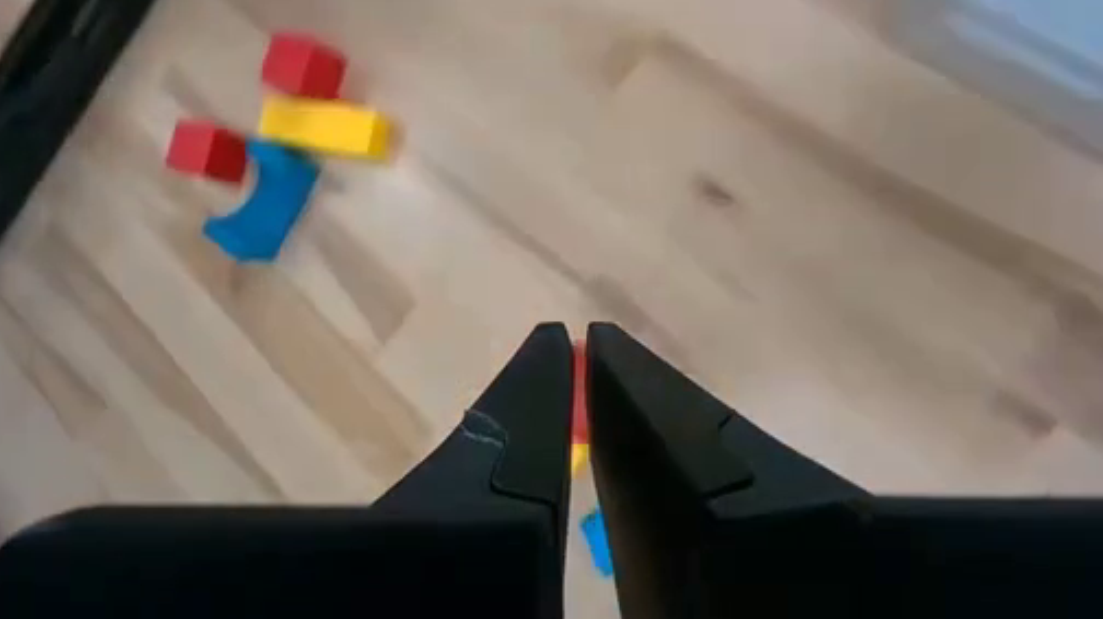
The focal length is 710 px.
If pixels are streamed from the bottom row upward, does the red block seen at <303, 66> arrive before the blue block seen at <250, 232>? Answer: No.
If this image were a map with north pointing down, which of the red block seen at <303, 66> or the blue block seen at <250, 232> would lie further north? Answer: The blue block.
